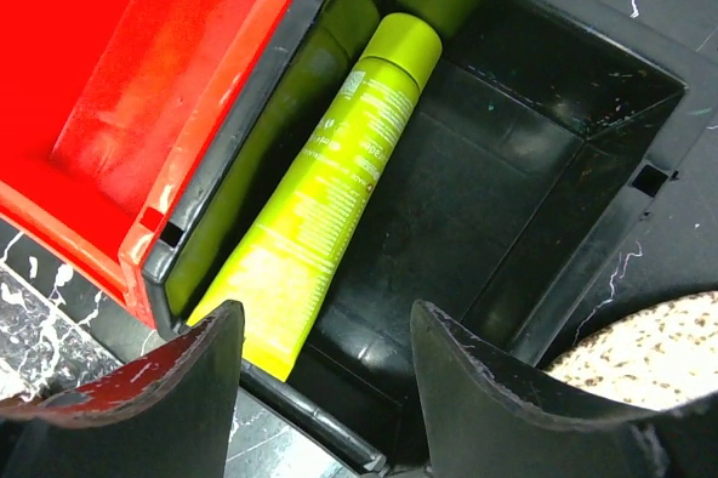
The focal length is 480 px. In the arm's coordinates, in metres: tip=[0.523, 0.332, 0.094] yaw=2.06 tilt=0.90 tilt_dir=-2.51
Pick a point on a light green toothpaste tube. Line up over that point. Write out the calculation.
Light green toothpaste tube: pixel (279, 271)
Where the gripper would land: (358, 296)
Gap right in the image ≈ -0.026 m
Gap up in the image ≈ 0.013 m
Image right, in the arm's axes = (cos(yaw), sin(yaw)) = (cos(2.06), sin(2.06)) = (-0.470, 0.883)
Image up, in the arm's axes = (-sin(yaw), cos(yaw)) = (-0.883, -0.470)
Move = gap right × image right + gap up × image up = -0.026 × (-0.470, 0.883) + 0.013 × (-0.883, -0.470) = (0.001, -0.029) m
Target = tip + move = (0.523, 0.332) + (0.001, -0.029) = (0.524, 0.303) m
Length of the move = √(0.001² + (-0.029)²) = 0.029 m
Lined up already (within 0.02 m)? 0.029 ≥ 0.02, so no
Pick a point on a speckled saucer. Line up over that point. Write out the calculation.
Speckled saucer: pixel (654, 359)
Where the gripper would land: (358, 296)
Gap right in the image ≈ 0.125 m
Gap up in the image ≈ -0.027 m
Image right, in the arm's axes = (cos(yaw), sin(yaw)) = (cos(2.06), sin(2.06)) = (-0.470, 0.883)
Image up, in the arm's axes = (-sin(yaw), cos(yaw)) = (-0.883, -0.470)
Move = gap right × image right + gap up × image up = 0.125 × (-0.470, 0.883) + (-0.027) × (-0.883, -0.470) = (-0.035, 0.123) m
Target = tip + move = (0.523, 0.332) + (-0.035, 0.123) = (0.488, 0.455) m
Length of the move = √((-0.035)² + 0.123²) = 0.128 m
Lined up already (within 0.02 m)? 0.128 ≥ 0.02, so no
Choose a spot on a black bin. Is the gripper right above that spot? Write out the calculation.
Black bin: pixel (557, 114)
Where the gripper would land: (358, 296)
Gap right in the image ≈ 0.085 m
Gap up in the image ≈ 0.076 m
Image right, in the arm's axes = (cos(yaw), sin(yaw)) = (cos(2.06), sin(2.06)) = (-0.470, 0.883)
Image up, in the arm's axes = (-sin(yaw), cos(yaw)) = (-0.883, -0.470)
Move = gap right × image right + gap up × image up = 0.085 × (-0.470, 0.883) + 0.076 × (-0.883, -0.470) = (-0.107, 0.039) m
Target = tip + move = (0.523, 0.332) + (-0.107, 0.039) = (0.416, 0.371) m
Length of the move = √((-0.107)² + 0.039²) = 0.114 m
Lined up (within 0.02 m)? 0.114 ≥ 0.02, so no
